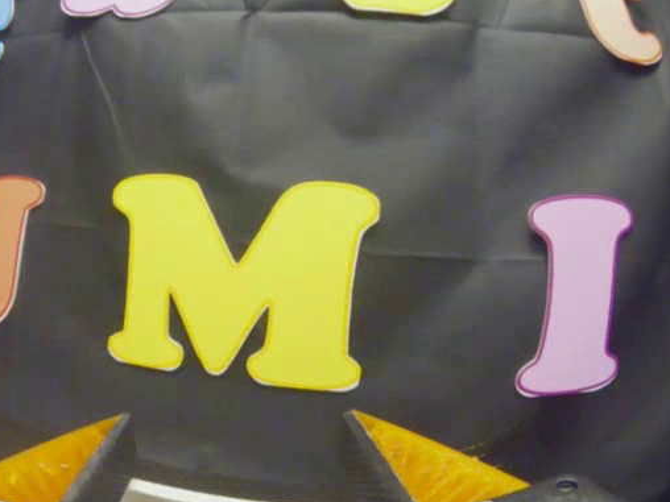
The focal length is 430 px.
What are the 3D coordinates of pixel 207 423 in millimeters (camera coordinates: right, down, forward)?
(-161, 271, 511)

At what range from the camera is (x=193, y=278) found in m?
0.503

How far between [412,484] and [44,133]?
67.0 cm

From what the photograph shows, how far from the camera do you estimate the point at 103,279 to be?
0.505m

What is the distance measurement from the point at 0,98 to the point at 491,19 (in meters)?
0.812

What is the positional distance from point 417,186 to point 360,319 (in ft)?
0.644

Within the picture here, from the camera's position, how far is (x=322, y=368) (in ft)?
1.667

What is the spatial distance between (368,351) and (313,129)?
1.048 ft

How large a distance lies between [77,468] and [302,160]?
464mm

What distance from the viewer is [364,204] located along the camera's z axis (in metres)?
0.506

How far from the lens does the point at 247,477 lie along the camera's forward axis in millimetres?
512

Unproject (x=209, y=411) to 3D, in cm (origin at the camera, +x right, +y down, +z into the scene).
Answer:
(-15.9, 24.9, 51.1)

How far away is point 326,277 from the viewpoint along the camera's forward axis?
505mm

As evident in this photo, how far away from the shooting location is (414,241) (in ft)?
1.666

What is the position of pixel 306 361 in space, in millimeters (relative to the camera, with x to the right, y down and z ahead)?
(-31, 156, 508)

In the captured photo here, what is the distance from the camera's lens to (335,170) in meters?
0.508

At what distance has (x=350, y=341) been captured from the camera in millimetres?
508

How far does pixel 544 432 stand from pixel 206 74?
0.752 meters
